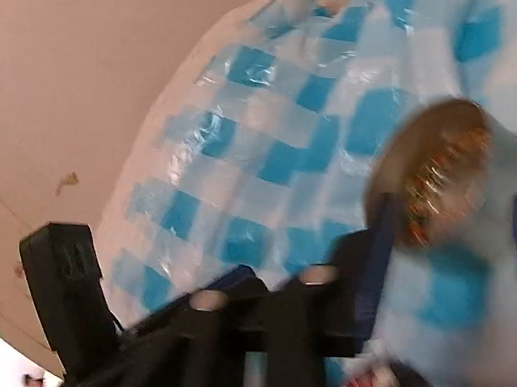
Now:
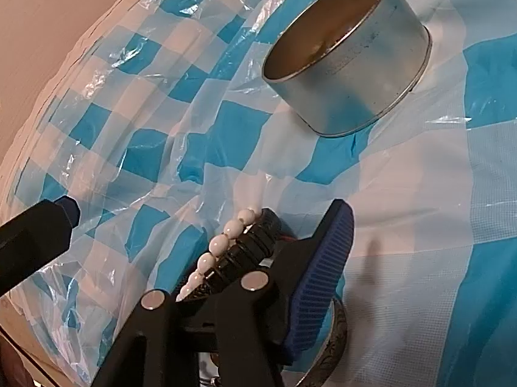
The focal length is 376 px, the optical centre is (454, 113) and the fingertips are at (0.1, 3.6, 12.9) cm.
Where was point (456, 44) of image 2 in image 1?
out of view
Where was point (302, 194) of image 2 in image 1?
[427, 335]
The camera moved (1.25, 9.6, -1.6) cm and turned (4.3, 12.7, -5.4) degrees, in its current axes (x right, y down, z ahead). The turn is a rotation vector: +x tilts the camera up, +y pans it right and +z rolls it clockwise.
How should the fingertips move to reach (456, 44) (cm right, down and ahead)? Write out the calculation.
Match in image 1: out of view, so can't triangulate
Estimated depth ≈ 20.3 cm
Right of the camera = (x - centre x) · depth / focal length = (456 - 454) · 20.3 / 376 = 0.1 cm
Down from the camera = (y - centre y) · depth / focal length = (44 - 113) · 20.3 / 376 = -3.7 cm
Offset = (right, down, depth) - fingertips = (0.1, -3.7, 20.3) - (0.1, 3.6, 12.9) = (0.0, -7.3, 7.4) cm
Is that point where the fingertips would close? no
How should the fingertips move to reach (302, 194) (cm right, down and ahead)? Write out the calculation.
Match in image 1: (427, 335)
Lens distortion: too large to triangulate
Estimated depth ≈ 18.2 cm
Right of the camera ≈ -7.9 cm
Down from the camera ≈ 4.2 cm
Offset = (right, down, depth) - fingertips = (-7.9, 4.2, 18.2) - (0.1, 3.6, 12.9) = (-8.0, 0.6, 5.3) cm
Is that point where the fingertips would close? no
